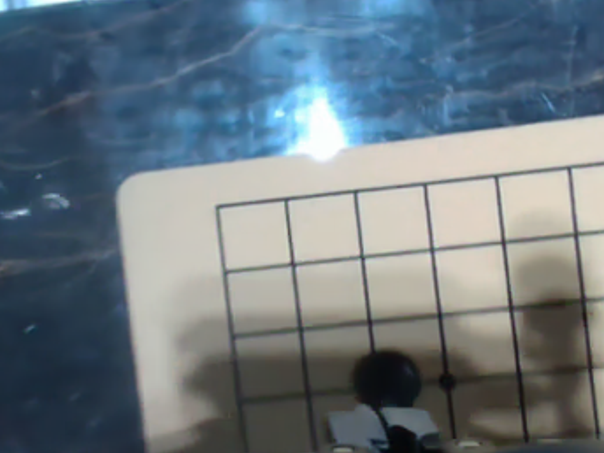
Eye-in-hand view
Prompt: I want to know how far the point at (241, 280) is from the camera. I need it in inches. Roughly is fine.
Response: 11 inches

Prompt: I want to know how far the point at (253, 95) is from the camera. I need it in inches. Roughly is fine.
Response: 11 inches

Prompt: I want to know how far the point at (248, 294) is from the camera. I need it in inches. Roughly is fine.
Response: 11 inches

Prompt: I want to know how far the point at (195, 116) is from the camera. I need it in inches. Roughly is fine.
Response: 11 inches

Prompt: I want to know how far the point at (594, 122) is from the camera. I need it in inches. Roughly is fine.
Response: 11 inches

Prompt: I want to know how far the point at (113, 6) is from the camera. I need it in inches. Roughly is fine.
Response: 11 inches

